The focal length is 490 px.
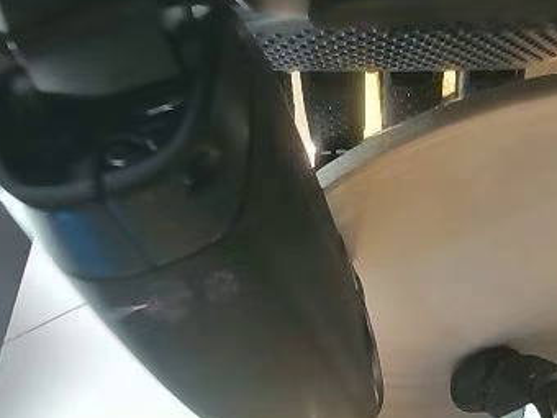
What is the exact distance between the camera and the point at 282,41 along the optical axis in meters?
0.071

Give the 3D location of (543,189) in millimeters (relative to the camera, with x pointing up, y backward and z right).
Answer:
(5, -109, 62)

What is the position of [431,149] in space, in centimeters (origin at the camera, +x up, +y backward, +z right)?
(1.2, -10.3, 3.2)

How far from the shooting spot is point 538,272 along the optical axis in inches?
5.00

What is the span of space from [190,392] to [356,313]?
0.094ft

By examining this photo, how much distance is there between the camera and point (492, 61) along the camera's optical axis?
7.5cm

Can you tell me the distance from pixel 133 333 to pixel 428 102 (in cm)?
7.9

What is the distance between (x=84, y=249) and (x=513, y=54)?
63mm

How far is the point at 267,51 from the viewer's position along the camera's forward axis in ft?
0.237

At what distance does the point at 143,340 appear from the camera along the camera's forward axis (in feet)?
0.226

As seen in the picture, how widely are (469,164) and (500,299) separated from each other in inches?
2.01

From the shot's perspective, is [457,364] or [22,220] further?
[457,364]

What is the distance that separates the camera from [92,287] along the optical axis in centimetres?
6.4

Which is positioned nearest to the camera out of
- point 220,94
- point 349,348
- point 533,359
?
point 220,94

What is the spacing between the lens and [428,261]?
0.407 ft

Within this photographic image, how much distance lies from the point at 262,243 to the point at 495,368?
4.40 inches

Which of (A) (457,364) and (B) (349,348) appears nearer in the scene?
(B) (349,348)

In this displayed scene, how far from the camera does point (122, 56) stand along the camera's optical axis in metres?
0.057

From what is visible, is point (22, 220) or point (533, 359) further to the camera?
point (533, 359)

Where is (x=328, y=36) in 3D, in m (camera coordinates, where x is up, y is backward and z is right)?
(0.023, -0.070, 0.007)

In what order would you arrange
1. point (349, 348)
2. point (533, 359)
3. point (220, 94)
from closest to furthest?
1. point (220, 94)
2. point (349, 348)
3. point (533, 359)

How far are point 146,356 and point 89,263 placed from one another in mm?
18

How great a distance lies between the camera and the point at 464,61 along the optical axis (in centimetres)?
7.5
